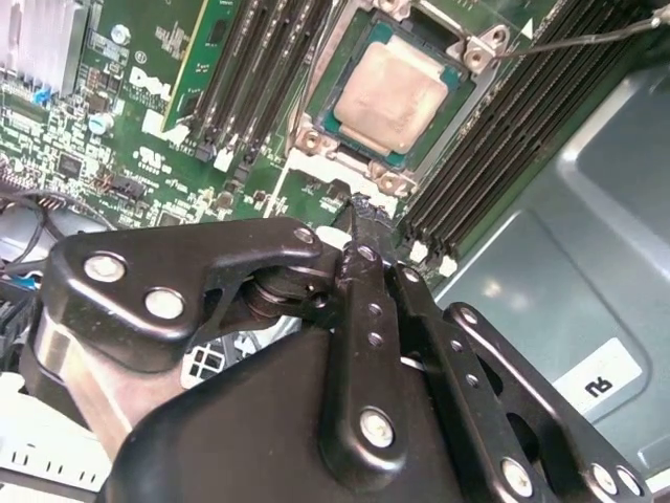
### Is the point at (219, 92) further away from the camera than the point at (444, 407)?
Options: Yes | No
Yes

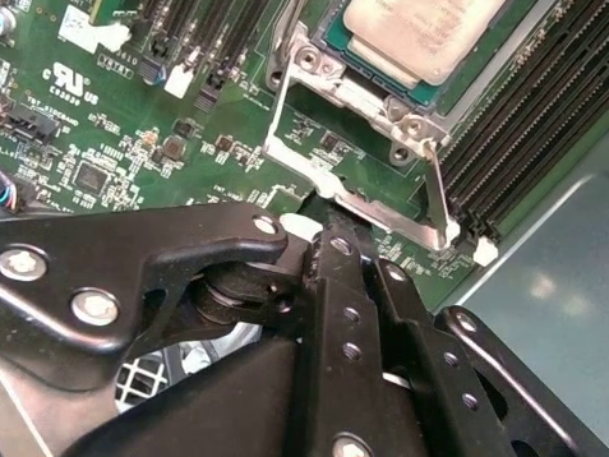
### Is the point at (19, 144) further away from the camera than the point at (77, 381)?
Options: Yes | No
Yes

